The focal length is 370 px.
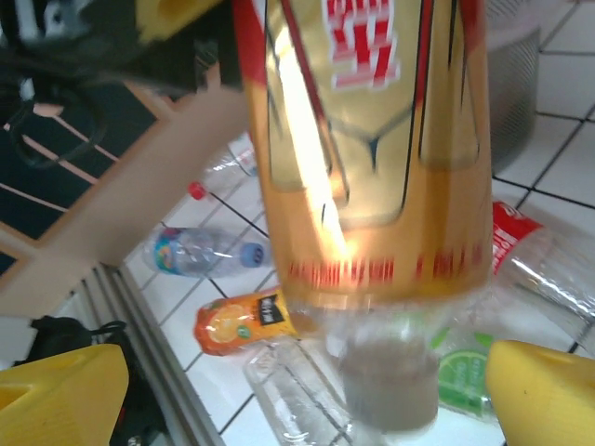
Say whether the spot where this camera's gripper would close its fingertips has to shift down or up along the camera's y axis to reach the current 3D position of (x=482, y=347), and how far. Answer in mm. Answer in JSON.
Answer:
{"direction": "down", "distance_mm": 52}

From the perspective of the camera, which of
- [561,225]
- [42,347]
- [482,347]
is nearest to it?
[482,347]

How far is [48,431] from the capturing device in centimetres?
6.6

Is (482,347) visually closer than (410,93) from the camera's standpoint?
No

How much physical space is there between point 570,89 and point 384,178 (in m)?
0.46

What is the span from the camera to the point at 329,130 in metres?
0.09

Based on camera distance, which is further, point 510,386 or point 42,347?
point 42,347

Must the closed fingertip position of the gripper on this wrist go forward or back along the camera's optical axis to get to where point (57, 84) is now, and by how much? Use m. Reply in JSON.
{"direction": "forward", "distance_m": 0.047}

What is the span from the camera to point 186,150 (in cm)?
74.0

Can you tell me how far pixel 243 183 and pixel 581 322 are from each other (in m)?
0.49

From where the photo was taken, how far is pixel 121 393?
91 mm

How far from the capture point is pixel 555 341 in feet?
0.94

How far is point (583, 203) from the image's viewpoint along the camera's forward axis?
1.104 ft

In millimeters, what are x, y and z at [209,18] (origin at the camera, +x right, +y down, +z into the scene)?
(-37, -88, 154)

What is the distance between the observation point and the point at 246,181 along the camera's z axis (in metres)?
0.62

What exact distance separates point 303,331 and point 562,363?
0.30 m

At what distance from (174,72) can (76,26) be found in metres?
0.05

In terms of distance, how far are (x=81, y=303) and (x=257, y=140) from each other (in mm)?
702

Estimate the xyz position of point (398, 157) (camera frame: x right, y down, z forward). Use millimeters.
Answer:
(23, -16, 84)

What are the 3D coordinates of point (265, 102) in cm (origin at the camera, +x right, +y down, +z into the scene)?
(-0.8, -3.2, 9.6)

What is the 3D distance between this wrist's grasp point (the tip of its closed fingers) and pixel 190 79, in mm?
114

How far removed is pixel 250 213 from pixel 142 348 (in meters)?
0.25

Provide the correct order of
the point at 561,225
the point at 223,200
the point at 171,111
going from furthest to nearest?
the point at 171,111, the point at 223,200, the point at 561,225

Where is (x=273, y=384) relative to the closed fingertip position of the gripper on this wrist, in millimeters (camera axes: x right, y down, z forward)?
(-27, 131, 293)

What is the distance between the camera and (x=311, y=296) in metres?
0.10

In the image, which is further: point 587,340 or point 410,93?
point 587,340

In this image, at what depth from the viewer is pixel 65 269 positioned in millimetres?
690
